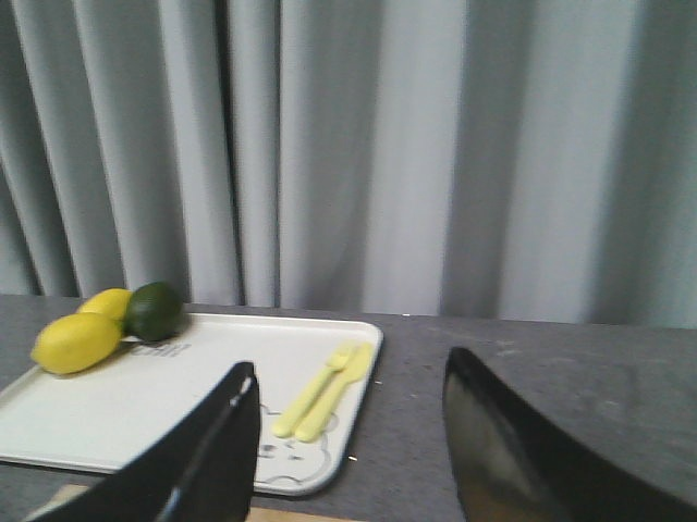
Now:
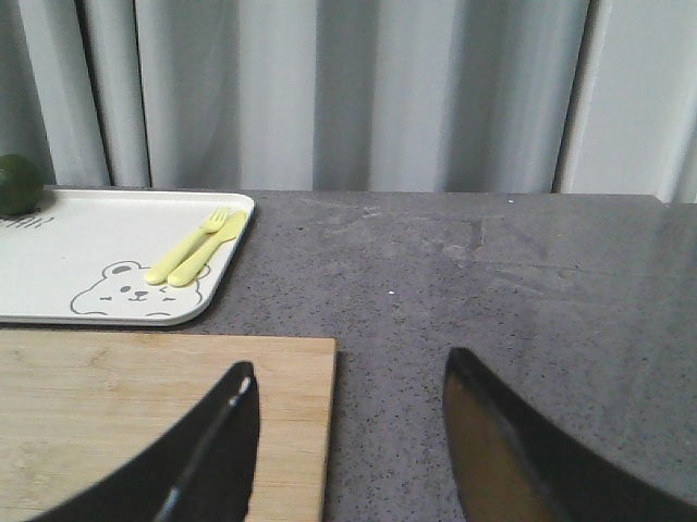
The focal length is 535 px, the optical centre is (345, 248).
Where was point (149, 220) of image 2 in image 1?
[277, 350]
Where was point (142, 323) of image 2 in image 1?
[269, 491]
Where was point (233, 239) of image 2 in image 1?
[360, 380]
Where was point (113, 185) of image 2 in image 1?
[244, 305]
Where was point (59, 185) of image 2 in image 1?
[195, 304]
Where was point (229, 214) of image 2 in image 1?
[355, 348]
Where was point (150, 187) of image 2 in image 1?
[279, 308]
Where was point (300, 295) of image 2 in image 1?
[433, 462]
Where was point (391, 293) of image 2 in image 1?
hidden
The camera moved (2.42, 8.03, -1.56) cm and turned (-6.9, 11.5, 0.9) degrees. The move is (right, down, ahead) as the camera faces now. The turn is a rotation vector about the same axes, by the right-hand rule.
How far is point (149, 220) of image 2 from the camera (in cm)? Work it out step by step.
Same point in image 1: (277, 350)
Lens distortion: small
Without the rotation = (277, 350) rotated by (6.9, -11.5, -0.9) degrees = (167, 289)
Disparity in y = 289 - 220 = 69 px
Pixels from centre = 289 - 248 = 41 px
Depth = (focal length * move down - pixels from centre * move ahead) / disparity = (535 * 8.03 - 41 * (-1.56)) / 69 = (4296.05 - (-63.96)) / 69 = 4360.01 / 69 = 63.2 cm
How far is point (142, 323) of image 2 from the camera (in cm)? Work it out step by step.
Same point in image 1: (269, 491)
Lens distortion: small
Without the rotation = (269, 491) rotated by (6.9, -11.5, -0.9) degrees = (164, 428)
Disparity in y = 428 - 323 = 105 px
Pixels from centre = 428 - 248 = 180 px
Depth = (focal length * move down - pixels from centre * move ahead) / disparity = (535 * 8.03 - 180 * (-1.56)) / 105 = (4296.05 - (-280.8)) / 105 = 4576.85 / 105 = 43.6 cm
